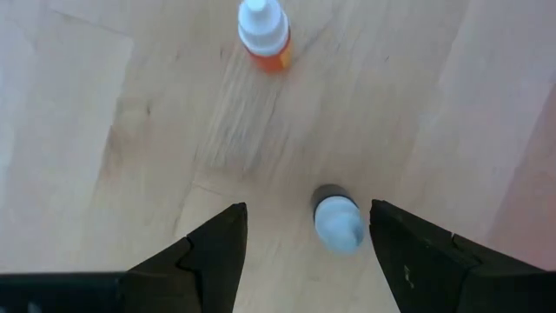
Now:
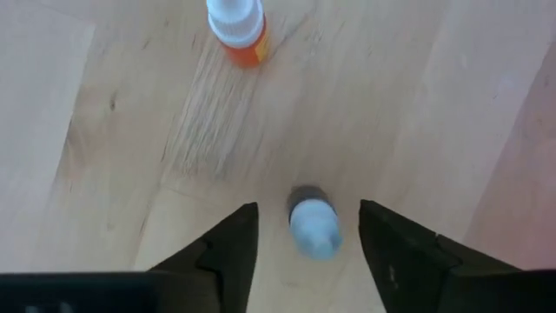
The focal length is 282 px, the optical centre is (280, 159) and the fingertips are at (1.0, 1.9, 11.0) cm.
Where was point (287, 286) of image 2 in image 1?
[311, 281]
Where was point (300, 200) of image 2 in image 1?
[325, 197]
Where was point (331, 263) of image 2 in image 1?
[354, 258]
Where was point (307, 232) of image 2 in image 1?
[331, 228]
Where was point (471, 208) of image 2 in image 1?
[493, 206]
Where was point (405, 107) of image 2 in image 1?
[423, 109]
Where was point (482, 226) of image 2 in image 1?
[505, 223]
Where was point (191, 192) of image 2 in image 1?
[220, 190]
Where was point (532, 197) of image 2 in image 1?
out of view
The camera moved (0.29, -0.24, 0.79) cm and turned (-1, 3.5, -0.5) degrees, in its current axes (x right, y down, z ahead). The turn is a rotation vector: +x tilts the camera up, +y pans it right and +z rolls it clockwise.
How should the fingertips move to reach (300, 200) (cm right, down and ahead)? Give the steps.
Match in image 1: (325, 197)
Lens distortion: small
Corrected for the turn = (325, 197) rotated by (1, -3.5, 0.5) degrees = (307, 192)
Disparity in y = 192 - 200 = -8 px, too small to triangulate
Depth by eye ≈ 12.8 cm
Right of the camera = (x - centre x) × depth / focal length = (300 - 280) × 12.8 / 282 = 0.9 cm
Down from the camera = (y - centre y) × depth / focal length = (200 - 159) × 12.8 / 282 = 1.9 cm
From the fingertips = (right, down, depth) - fingertips = (0.9, 1.9, 12.8) - (1.0, 1.9, 11.0) = (-0.1, 0.0, 1.8) cm
Would the fingertips close on that exact spot? no
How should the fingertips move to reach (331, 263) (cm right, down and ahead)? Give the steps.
Match in image 1: (354, 258)
Lens distortion: small
Corrected for the turn = (354, 258) rotated by (1, -3.5, 0.5) degrees = (335, 252)
Disparity in y = 252 - 263 = -11 px
Pixels from centre = 252 - 159 = 93 px
Depth = (focal length × move down - pixels from centre × move ahead) / disparity = (282 × (-0.24) - 93 × 0.79) / (-11) = (-67.68 - 73.47) / (-11) = -141.15 / (-11) = 12.8 cm
Right of the camera = (x - centre x) × depth / focal length = (331 - 280) × 12.8 / 282 = 2.3 cm
Down from the camera = (y - centre y) × depth / focal length = (263 - 159) × 12.8 / 282 = 4.7 cm
From the fingertips = (right, down, depth) - fingertips = (2.3, 4.7, 12.8) - (1.0, 1.9, 11.0) = (1.3, 2.8, 1.8) cm
Would the fingertips close on that exact spot? no
